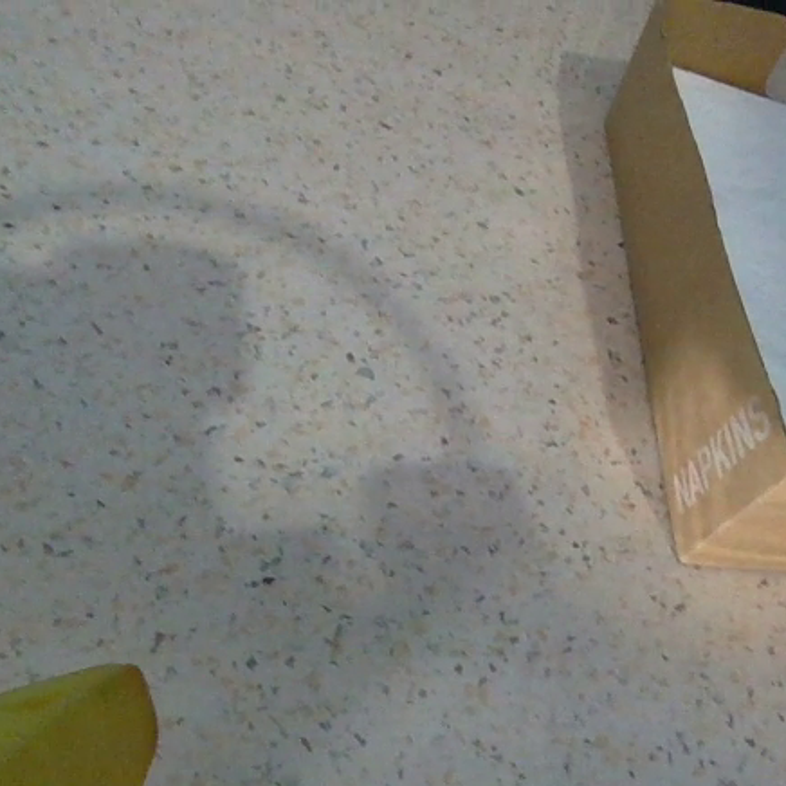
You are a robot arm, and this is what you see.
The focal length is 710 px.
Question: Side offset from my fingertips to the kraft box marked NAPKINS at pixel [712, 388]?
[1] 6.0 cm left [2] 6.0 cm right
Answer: 2

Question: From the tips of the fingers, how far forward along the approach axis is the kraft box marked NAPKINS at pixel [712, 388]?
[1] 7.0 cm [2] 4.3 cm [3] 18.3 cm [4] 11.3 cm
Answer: 4

